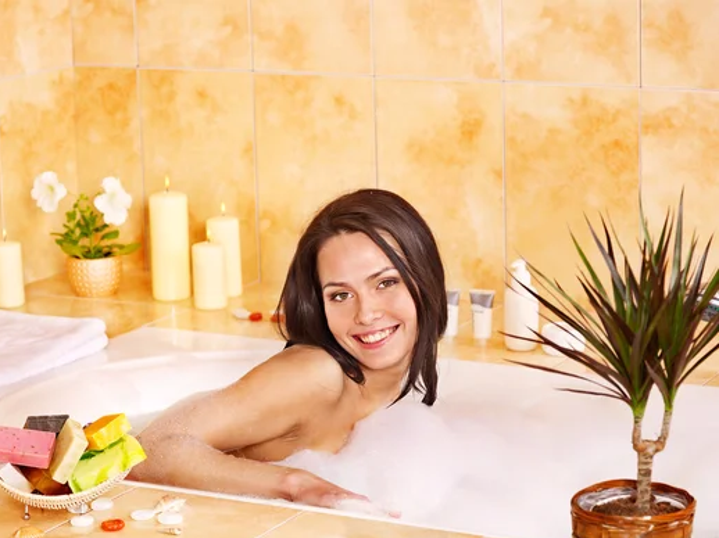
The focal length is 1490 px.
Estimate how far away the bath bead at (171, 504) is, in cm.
211.1
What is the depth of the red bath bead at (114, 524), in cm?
205.9
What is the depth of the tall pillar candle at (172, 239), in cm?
344.9
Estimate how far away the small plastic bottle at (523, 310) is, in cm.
301.2
